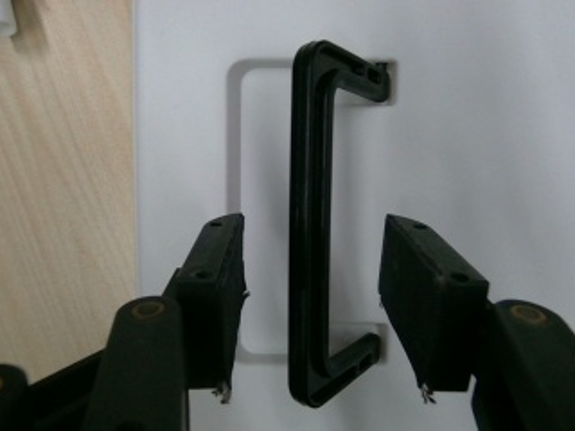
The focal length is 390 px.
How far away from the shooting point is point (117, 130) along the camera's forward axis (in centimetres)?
16.2

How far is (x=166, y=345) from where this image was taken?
0.195 ft

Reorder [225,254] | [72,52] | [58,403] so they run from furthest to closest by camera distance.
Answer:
1. [72,52]
2. [225,254]
3. [58,403]

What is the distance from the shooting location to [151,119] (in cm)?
13.6

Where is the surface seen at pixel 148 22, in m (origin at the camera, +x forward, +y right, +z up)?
(0.133, -0.048, 0.067)

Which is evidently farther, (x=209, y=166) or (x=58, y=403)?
(x=209, y=166)

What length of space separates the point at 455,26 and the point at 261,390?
14.9 cm

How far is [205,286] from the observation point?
0.071 metres

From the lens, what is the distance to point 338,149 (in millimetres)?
138

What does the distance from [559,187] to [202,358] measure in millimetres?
137

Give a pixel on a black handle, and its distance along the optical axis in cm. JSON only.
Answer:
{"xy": [311, 223], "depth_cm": 8.8}

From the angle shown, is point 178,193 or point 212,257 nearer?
point 212,257

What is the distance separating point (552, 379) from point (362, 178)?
0.092 metres

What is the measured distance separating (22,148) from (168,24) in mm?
86

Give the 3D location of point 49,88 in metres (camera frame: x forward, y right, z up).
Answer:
(0.160, -0.100, 0.053)

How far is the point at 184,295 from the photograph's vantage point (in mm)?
71

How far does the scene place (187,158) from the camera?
13.8cm

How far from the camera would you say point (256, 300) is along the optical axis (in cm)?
14.7
